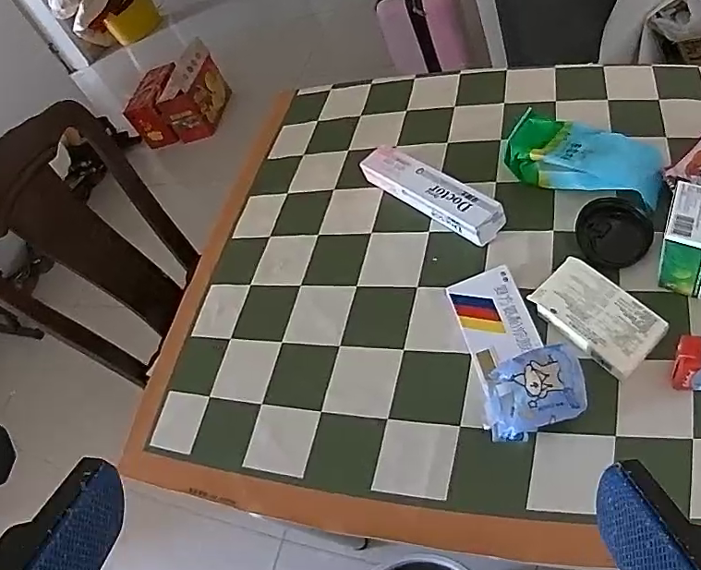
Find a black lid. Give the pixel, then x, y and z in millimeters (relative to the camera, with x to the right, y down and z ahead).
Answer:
[614, 230], at (294, -62, 586)

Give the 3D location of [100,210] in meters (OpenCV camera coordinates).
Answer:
(-1.145, -0.347, 2.418)

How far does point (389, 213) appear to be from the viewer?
28.90 inches

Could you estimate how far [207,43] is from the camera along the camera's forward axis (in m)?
3.065

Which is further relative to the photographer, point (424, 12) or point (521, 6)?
point (424, 12)

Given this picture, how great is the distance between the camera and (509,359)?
1.690 ft

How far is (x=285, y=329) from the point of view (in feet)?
2.238

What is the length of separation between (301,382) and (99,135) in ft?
2.535

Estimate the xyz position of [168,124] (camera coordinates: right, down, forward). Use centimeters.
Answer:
(-80.4, -71.3, 236.3)

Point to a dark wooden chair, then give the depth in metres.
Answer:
[60,237], 1.006 metres

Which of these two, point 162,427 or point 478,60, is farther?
point 478,60

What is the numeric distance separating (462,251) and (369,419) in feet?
0.738

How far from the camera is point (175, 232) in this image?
1.257 m

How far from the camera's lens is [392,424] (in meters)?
0.564

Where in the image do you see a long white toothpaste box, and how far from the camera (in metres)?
[431, 193], 0.689 metres

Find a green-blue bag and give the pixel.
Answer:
(582, 156)

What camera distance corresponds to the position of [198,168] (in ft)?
7.539

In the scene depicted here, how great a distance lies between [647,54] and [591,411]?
3.425 ft

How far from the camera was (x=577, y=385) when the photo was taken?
0.490 metres

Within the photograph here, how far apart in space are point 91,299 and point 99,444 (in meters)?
0.644

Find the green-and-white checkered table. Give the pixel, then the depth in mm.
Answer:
[328, 321], 669 mm

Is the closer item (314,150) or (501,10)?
(314,150)

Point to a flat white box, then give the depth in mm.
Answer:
(596, 316), 533 mm
